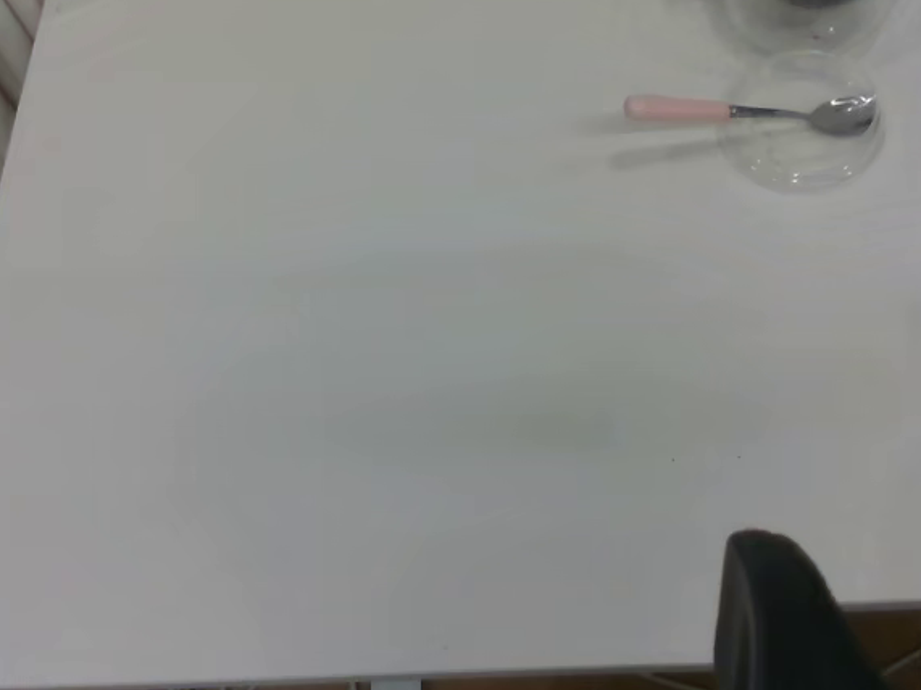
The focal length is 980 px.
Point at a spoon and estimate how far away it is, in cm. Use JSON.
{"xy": [845, 115], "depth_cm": 55.9}
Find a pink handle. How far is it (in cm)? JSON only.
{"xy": [641, 107], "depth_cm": 57.0}
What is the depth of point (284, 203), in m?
0.570
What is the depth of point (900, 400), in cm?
49.0
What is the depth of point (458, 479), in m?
0.492
